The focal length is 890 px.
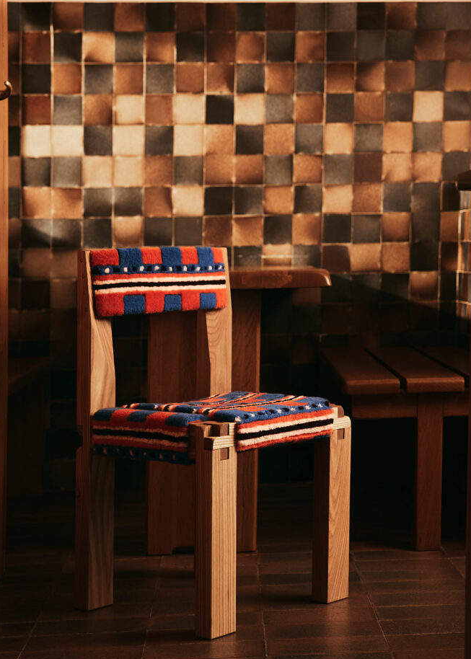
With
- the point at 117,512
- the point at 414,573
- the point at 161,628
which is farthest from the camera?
the point at 117,512

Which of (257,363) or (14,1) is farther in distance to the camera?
(14,1)

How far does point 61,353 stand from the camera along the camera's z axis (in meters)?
3.65

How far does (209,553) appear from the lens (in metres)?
2.12

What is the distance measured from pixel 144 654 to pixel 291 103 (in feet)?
7.64

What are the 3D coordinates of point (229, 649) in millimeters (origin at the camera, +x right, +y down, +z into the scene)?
(-15, 746, 2097)

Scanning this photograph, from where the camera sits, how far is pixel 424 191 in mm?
3700

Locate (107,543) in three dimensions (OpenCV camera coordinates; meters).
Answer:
(-0.34, 0.57, 2.40)

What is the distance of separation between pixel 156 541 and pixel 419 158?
6.25 ft

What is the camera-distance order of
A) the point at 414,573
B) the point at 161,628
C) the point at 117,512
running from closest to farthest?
the point at 161,628, the point at 414,573, the point at 117,512

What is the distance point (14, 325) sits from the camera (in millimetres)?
3618

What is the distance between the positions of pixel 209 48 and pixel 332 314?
1.19 metres

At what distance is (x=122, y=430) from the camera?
7.40ft

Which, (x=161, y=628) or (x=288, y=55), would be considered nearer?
(x=161, y=628)

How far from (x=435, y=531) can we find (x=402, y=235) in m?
1.33

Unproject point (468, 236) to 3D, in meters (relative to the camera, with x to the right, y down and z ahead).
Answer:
(0.94, -0.37, 3.61)

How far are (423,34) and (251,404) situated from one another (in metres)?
2.03

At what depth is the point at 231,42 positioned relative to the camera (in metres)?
3.59

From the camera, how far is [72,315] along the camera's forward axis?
3637mm

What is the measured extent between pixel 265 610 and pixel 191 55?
7.31 feet

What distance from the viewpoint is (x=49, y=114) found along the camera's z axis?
3.57 m

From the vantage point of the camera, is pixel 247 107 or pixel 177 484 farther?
pixel 247 107

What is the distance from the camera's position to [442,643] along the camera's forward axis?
213 cm
